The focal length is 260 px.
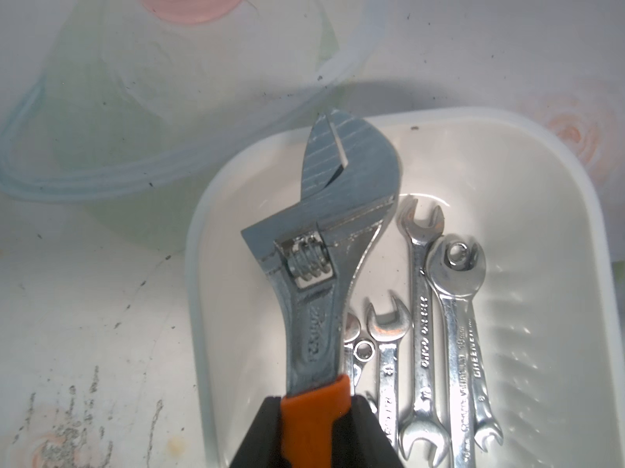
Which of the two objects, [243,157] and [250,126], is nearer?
[243,157]

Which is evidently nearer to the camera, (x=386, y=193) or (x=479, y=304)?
(x=386, y=193)

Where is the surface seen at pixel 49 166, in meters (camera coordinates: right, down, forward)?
(-0.172, -0.041, 0.175)

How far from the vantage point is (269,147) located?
0.355ft

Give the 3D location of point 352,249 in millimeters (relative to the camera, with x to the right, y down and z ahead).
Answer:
(13, 5, 85)

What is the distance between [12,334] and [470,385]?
0.297m

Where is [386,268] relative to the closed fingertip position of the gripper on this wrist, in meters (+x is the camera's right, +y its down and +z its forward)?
(0.046, -0.034, 0.072)

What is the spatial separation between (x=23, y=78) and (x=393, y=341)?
289 millimetres

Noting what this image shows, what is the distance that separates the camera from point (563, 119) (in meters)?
0.170

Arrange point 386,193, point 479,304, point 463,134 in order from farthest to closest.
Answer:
point 479,304 → point 463,134 → point 386,193

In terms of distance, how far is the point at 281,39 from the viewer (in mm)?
177

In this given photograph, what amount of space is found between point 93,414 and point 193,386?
0.068 metres

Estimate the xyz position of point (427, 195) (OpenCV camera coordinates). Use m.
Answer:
(0.073, -0.022, 0.166)

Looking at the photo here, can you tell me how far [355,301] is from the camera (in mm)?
163

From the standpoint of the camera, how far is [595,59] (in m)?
0.172

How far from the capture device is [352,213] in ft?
0.290

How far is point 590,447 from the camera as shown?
0.107 meters

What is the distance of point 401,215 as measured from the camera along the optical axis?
0.166 m

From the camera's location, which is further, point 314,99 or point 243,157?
point 314,99

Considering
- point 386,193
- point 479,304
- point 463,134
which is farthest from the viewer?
point 479,304

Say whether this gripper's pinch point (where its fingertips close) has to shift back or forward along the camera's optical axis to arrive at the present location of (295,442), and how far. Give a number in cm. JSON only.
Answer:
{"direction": "back", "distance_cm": 2.7}

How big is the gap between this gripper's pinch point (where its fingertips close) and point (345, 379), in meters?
0.026

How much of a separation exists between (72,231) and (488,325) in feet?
0.895

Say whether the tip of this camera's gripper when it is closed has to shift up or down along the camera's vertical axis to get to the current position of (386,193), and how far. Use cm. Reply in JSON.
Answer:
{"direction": "up", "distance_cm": 6.8}

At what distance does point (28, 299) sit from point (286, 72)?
21.8 centimetres

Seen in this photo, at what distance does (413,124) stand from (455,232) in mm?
87

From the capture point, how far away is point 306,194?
0.305 feet
